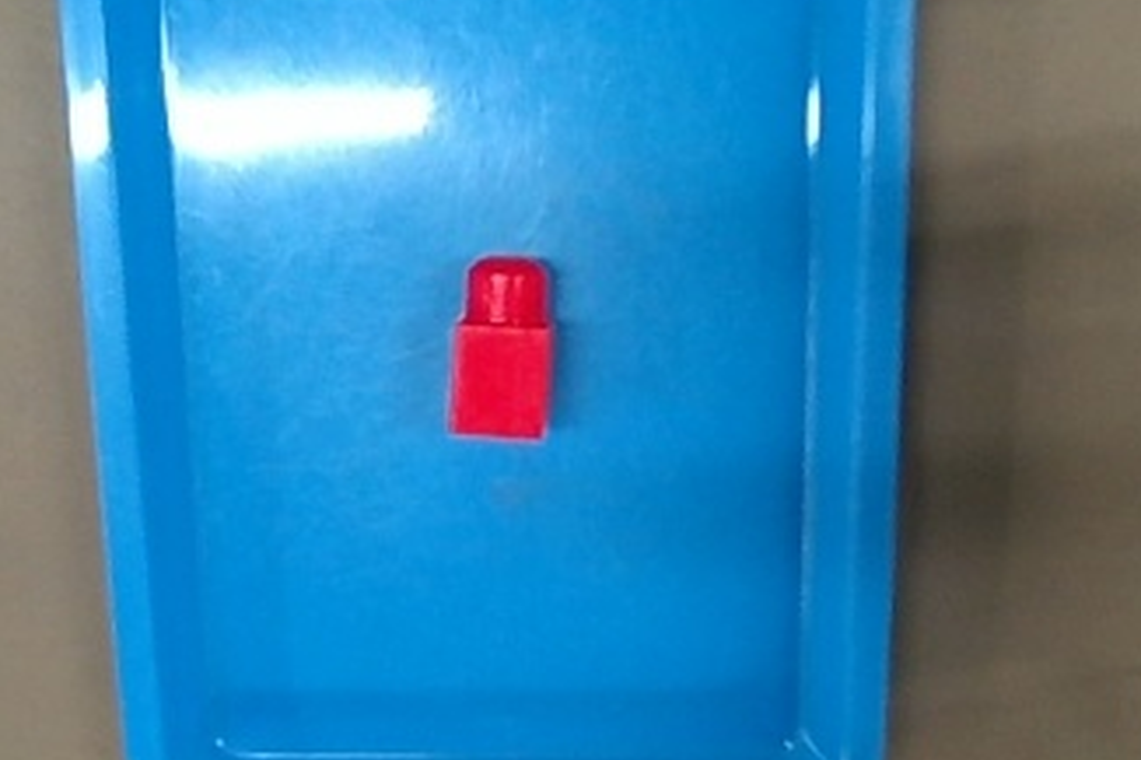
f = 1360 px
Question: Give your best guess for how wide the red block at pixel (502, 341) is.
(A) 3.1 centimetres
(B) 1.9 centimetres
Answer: A

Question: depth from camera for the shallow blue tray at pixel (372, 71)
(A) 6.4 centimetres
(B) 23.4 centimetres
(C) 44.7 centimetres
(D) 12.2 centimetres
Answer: C

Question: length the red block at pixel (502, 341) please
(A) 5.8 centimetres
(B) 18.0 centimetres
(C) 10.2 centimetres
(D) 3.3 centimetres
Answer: A

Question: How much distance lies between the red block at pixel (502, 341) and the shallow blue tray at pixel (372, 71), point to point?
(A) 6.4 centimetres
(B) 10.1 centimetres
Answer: B

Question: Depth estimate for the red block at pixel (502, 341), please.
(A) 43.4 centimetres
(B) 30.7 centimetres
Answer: A

